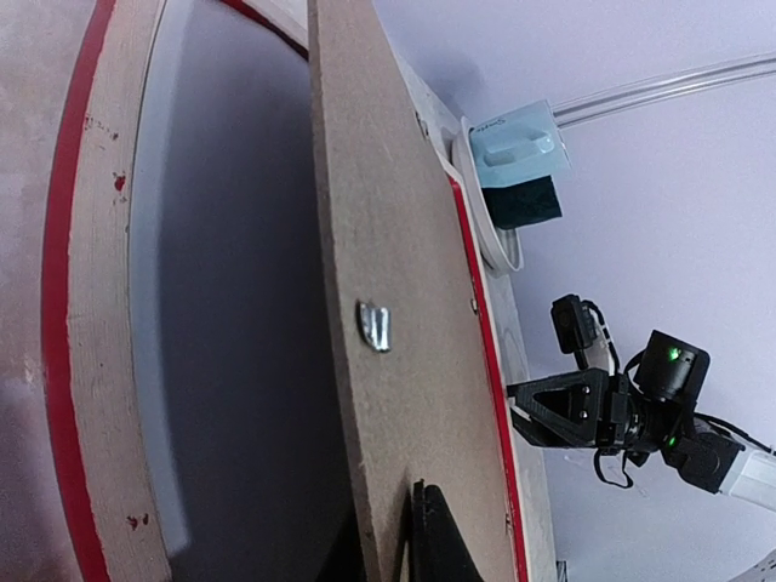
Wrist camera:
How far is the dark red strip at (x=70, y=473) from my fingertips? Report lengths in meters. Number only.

0.078

